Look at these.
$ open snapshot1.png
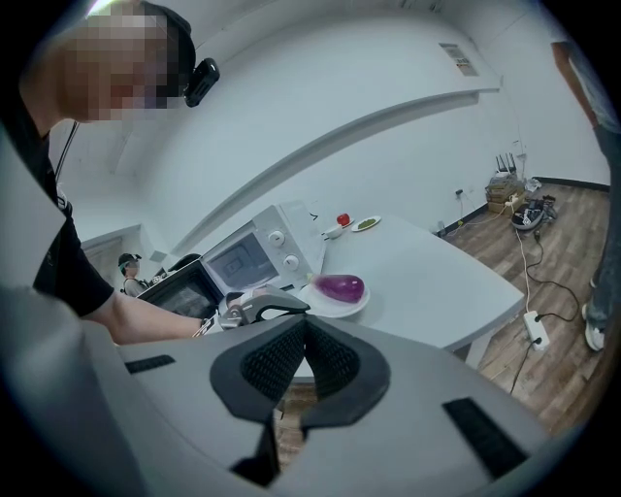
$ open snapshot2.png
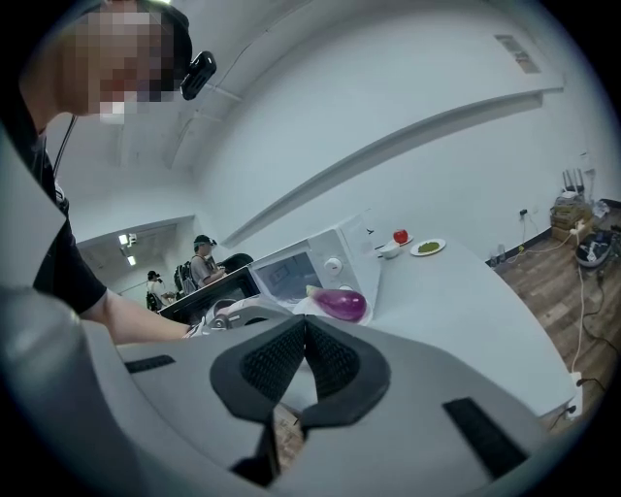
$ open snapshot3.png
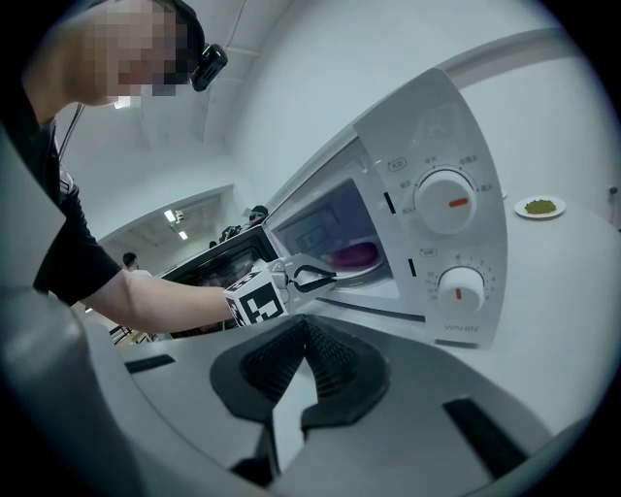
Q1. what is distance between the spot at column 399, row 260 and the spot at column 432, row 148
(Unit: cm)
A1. 12.7

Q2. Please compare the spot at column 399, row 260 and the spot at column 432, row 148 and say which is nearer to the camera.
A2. spot at column 432, row 148

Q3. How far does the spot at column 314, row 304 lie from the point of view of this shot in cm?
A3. 39.3

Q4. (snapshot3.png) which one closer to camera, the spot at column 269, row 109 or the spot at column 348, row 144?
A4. spot at column 348, row 144

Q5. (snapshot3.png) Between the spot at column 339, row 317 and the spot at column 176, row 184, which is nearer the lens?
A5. spot at column 339, row 317

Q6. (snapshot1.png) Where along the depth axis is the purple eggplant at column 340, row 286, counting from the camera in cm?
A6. 24.2

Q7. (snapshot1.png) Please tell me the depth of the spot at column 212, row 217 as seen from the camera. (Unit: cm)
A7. 163.8

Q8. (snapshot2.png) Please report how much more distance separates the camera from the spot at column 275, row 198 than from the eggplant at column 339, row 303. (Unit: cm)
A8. 137.1

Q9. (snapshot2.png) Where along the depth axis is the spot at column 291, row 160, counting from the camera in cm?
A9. 136.7

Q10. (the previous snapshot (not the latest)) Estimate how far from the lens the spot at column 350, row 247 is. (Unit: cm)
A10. 33.8

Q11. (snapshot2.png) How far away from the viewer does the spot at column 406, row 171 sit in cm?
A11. 105.7

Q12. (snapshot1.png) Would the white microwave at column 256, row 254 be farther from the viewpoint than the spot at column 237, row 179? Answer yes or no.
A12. No

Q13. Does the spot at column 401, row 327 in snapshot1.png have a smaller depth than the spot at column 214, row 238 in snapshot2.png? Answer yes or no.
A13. Yes

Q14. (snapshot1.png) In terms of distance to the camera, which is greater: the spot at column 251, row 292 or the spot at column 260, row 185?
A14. spot at column 260, row 185

